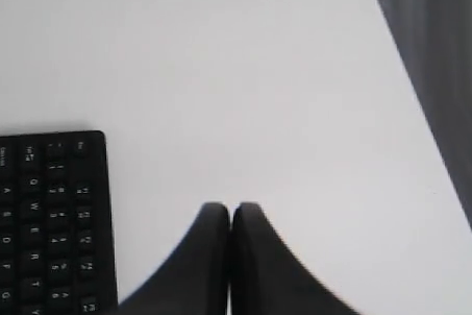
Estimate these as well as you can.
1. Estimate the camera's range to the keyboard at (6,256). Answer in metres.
0.368 m
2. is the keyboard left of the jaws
Yes
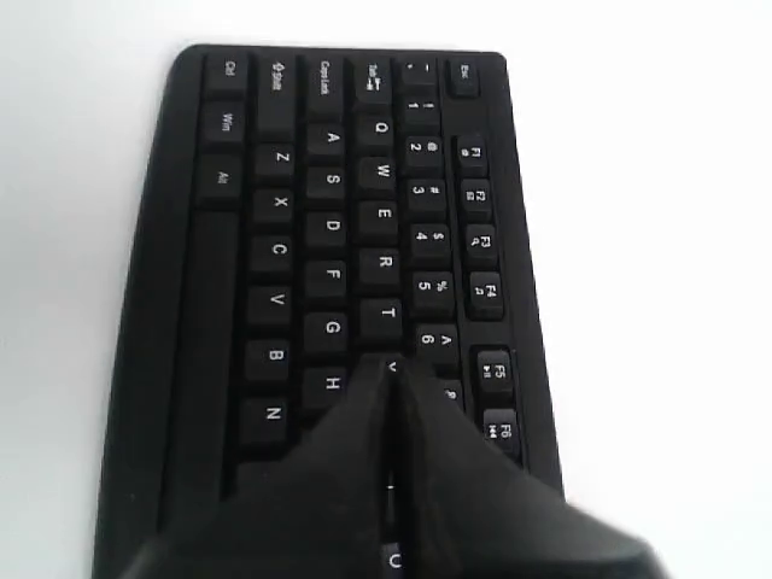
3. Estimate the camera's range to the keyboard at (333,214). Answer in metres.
0.216 m
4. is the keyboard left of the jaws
Yes
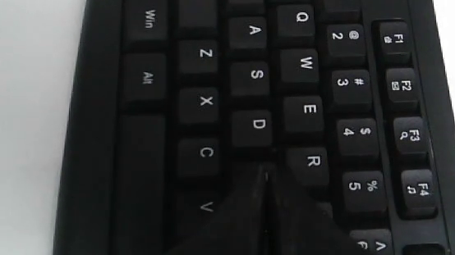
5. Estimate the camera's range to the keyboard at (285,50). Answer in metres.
0.154 m
